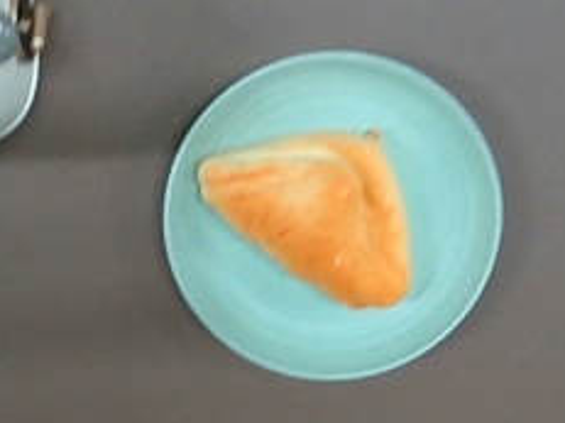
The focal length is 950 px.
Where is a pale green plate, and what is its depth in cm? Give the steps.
Location: (255, 306)
Endpoints: (165, 215), (500, 215)
Size in pixels = 500 - 165 = 335 px
Physical size ≈ 20.0 cm
Depth = focal length * physical size / size in pixels = 950 * 20.0 / 335 = 56.7 cm
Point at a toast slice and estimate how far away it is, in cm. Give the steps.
Location: (314, 196)
Endpoints: (238, 230), (403, 215)
Size in pixels = sqrt((403 - 238)^2 + (230 - 215)^2) = 166 px
Physical size ≈ 9.7 cm
Depth = focal length * physical size / size in pixels = 950 * 9.7 / 166 = 55.5 cm
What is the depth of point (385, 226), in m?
0.549
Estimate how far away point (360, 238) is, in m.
0.543
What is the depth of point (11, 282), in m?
0.602
